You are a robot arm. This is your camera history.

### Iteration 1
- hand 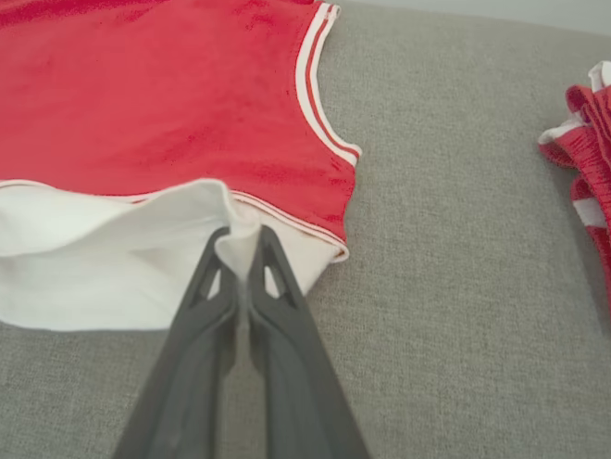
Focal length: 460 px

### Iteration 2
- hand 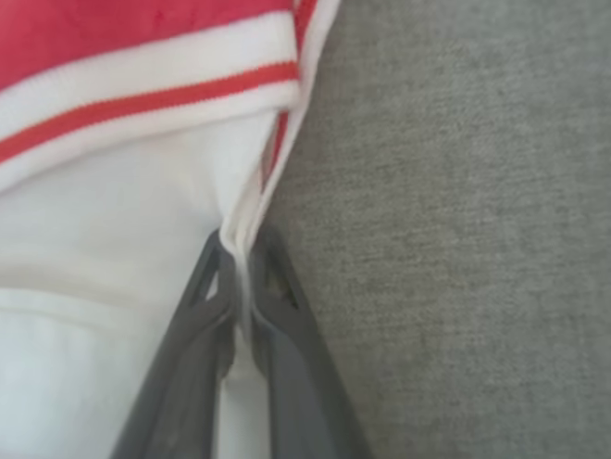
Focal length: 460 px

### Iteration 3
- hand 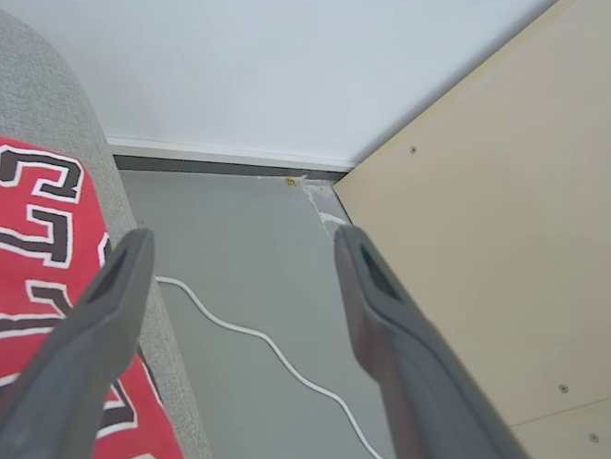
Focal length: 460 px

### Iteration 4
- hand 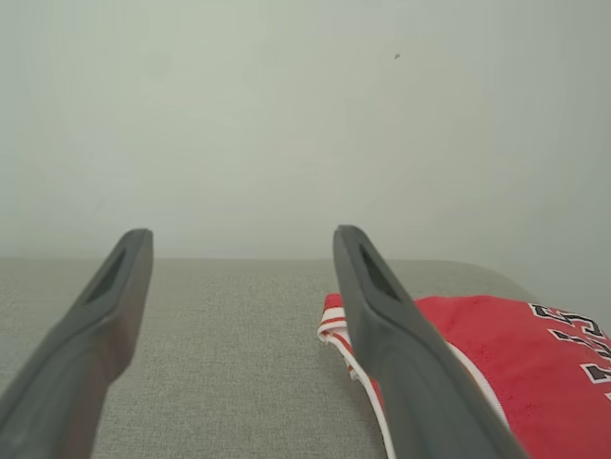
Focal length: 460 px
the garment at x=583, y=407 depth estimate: 25.5 cm
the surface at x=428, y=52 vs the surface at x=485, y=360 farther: the surface at x=428, y=52
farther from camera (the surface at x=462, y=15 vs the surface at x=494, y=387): the surface at x=462, y=15
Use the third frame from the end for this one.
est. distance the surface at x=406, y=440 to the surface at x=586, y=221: 5.8 cm
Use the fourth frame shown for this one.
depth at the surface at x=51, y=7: 49.2 cm
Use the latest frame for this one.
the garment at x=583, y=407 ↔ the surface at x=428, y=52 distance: 44.0 cm
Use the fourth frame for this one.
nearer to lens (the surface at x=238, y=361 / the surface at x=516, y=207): the surface at x=238, y=361
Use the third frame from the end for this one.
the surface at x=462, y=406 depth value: 9.8 cm
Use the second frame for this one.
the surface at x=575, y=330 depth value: 9.6 cm
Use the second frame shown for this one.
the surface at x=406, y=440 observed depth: 9.9 cm
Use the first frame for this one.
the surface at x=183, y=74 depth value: 27.5 cm
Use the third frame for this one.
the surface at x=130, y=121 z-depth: 58.5 cm
